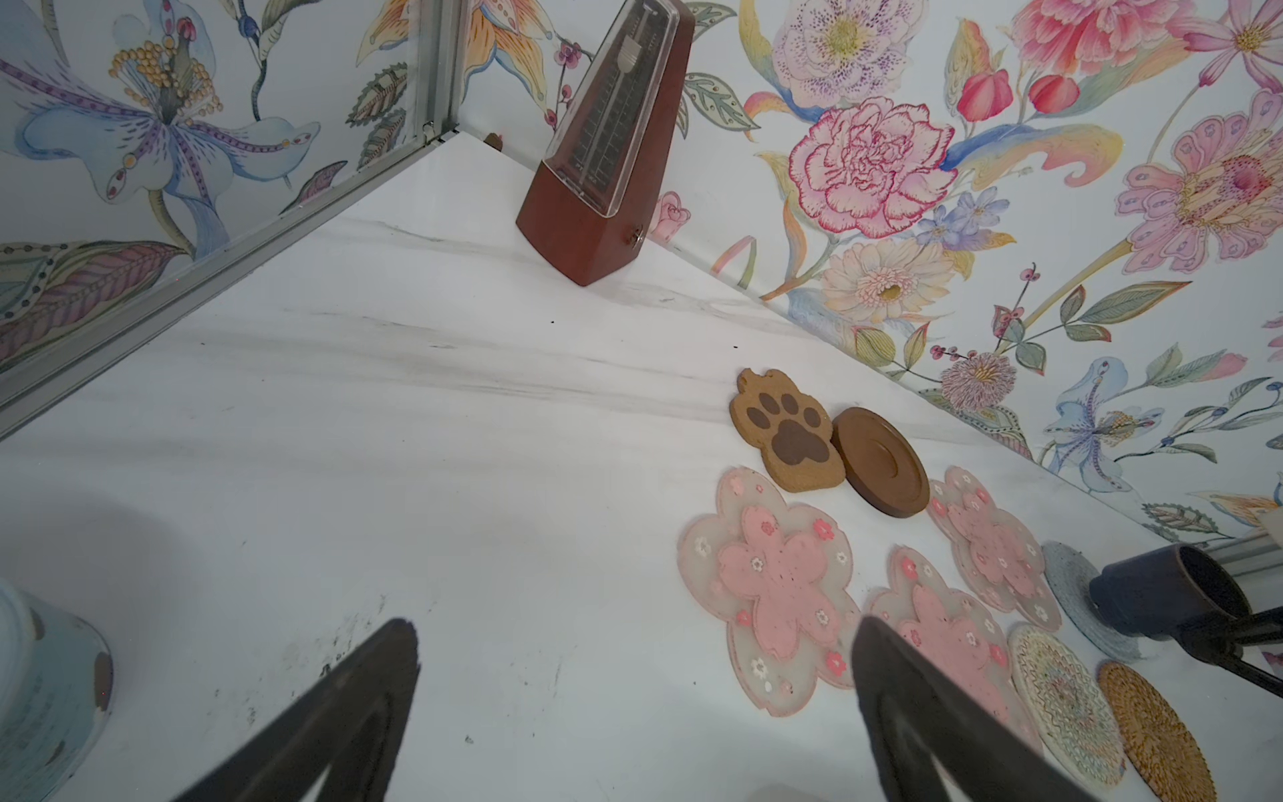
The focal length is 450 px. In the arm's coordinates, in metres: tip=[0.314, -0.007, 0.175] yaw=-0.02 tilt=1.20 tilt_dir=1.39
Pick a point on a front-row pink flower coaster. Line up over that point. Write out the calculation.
Front-row pink flower coaster: pixel (764, 558)
Going straight down, the gripper lands at: (494, 735)
Offset right in the picture ≈ 0.174 m
Offset up in the picture ≈ 0.102 m
Picture right, in the arm's axes = (cos(yaw), sin(yaw)) = (cos(-0.02), sin(-0.02)) = (1.000, -0.020)
Picture up, in the arm's axes = (-sin(yaw), cos(yaw)) = (0.020, 1.000)
Move = offset right × picture right + offset up × picture up = 0.174 × (1.000, -0.020) + 0.102 × (0.020, 1.000) = (0.176, 0.099) m
Target = tip + move = (0.314, -0.007) + (0.176, 0.099) = (0.490, 0.092) m
Distance to move = √(0.176² + 0.099²) = 0.202 m
Lined up to begin with (within 0.02 m)? 0.202 ≥ 0.02, so no
